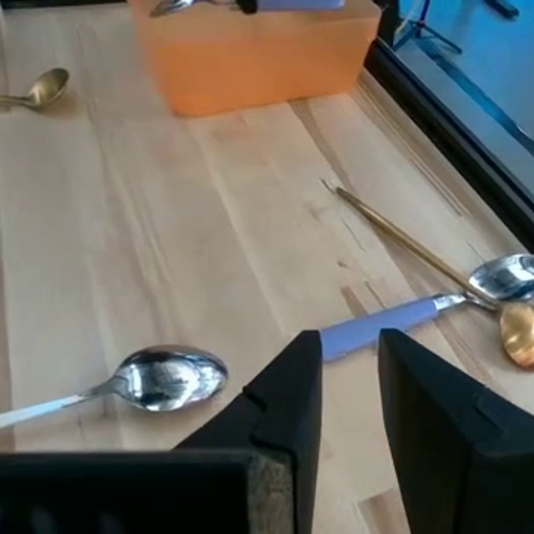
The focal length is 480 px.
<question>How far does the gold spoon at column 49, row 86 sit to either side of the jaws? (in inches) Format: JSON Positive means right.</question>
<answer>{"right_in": -8.2}</answer>
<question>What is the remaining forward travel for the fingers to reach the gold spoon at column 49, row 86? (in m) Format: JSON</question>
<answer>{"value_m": 0.294}</answer>
